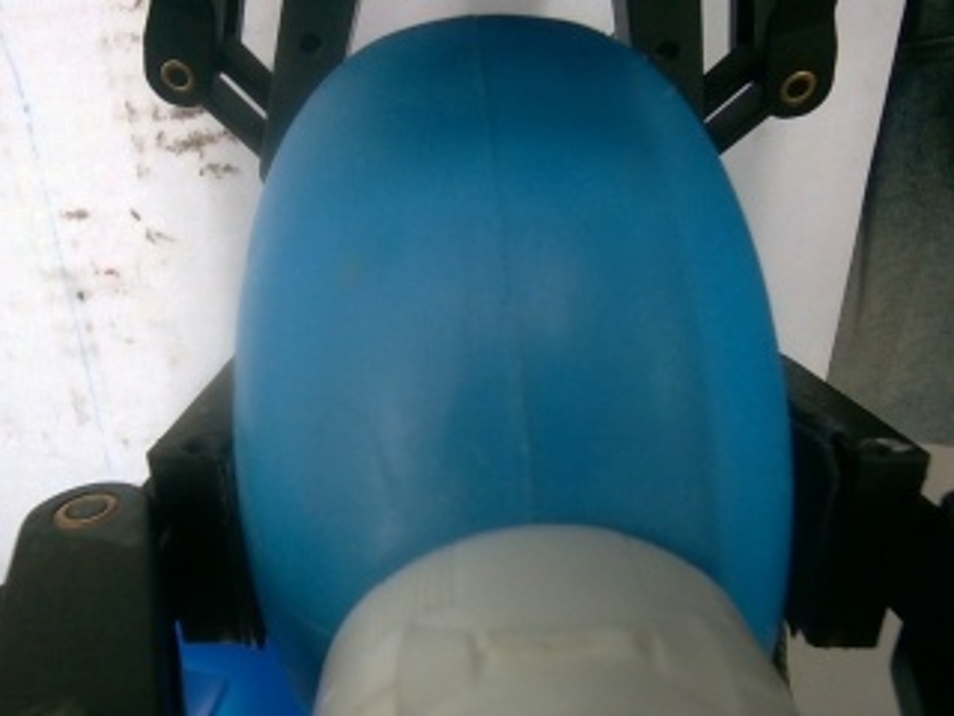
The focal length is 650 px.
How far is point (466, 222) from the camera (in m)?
0.065
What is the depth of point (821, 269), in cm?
23.7
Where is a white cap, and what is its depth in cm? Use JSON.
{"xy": [544, 619], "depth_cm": 5.1}
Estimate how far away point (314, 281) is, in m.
0.068
